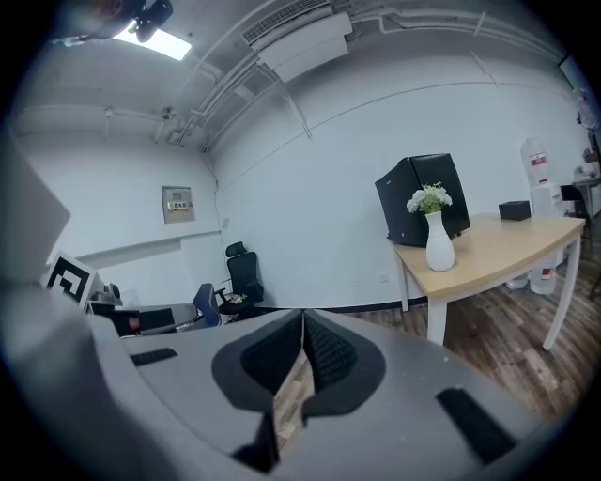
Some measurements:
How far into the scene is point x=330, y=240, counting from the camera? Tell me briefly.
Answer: The camera is 1.51 meters from point x=330, y=240.
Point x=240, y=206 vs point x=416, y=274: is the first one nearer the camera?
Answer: No
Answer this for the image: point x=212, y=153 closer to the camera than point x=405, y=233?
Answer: No
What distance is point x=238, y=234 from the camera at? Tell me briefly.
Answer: Maybe 2.12 meters.
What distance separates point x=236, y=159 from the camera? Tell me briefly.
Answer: 1.93 meters from the camera.
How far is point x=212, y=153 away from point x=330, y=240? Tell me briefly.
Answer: That's roughly 2.62 meters.
